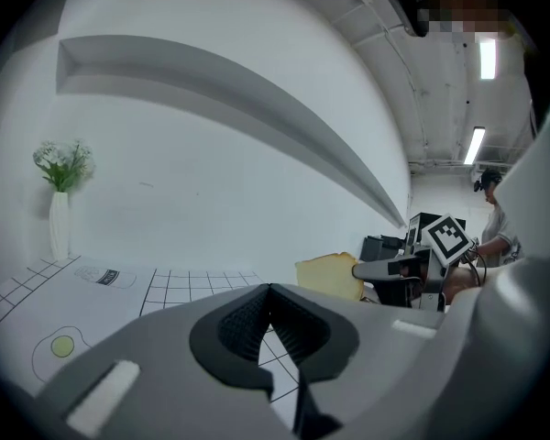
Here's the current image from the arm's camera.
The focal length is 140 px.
Operator: What is the distance between the spot at <174, 254> and the bread @ <328, 274>, measured point to point?
a: 101.7 cm
b: 49.6 cm
Robot: b: 49.6 cm
Operator: in the picture how much farther away the spot at <268, 135> is than the spot at <180, 252>
a: 11.0 cm
b: 5.7 cm
c: 21.1 cm
Robot: a: 11.0 cm
Operator: Range to the spot at <178, 242>?
a: 29.3 cm
b: 42.8 cm
Robot: b: 42.8 cm
Operator: Estimate the true distance between the spot at <178, 242> and the spot at <341, 134>.
a: 29.5 cm
b: 51.2 cm
c: 88.7 cm
Robot: c: 88.7 cm
Operator: What's the z-distance of the bread @ <328, 274> from the camera?
a: 15.1 cm
b: 24.2 cm
c: 9.4 cm
Robot: b: 24.2 cm
